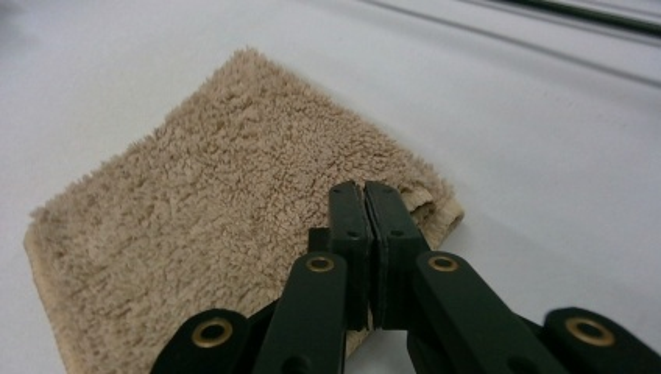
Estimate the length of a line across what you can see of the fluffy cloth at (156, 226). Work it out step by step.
Physical size ≈ 13.8 cm
Opposite edges: (35, 279), (378, 131)
Size in pixels = sqrt((378 - 35)^2 + (279 - 131)^2) = 374 px
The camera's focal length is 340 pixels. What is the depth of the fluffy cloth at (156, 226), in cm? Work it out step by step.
Distance = focal length * physical size / size in pixels = 340 * 13.8 / 374 = 12.5 cm
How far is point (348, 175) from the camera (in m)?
0.118
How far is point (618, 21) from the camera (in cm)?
15.1
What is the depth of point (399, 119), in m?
0.149
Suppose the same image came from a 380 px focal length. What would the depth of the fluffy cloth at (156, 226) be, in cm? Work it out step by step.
Distance = focal length * physical size / size in pixels = 380 * 13.8 / 374 = 14.0 cm
